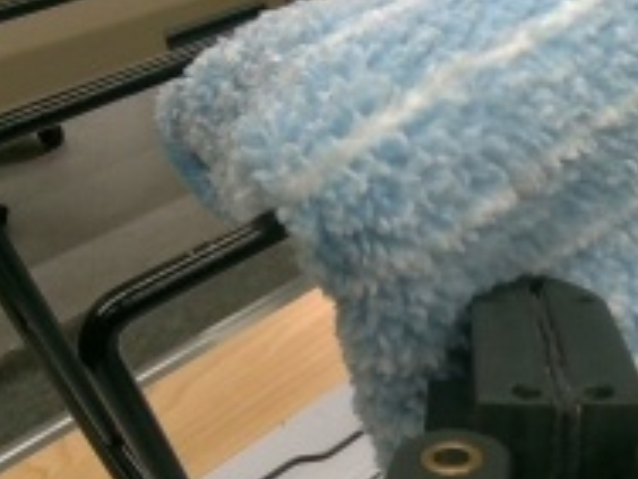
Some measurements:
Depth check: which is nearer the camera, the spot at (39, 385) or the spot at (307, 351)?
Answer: spot at (307, 351)
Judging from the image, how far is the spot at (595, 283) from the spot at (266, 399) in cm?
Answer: 35.5
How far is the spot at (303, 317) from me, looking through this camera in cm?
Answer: 49.6
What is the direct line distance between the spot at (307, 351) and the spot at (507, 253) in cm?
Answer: 37.7
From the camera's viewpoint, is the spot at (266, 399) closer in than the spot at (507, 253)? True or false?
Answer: false
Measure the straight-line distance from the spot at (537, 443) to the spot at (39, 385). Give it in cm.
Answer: 136.7
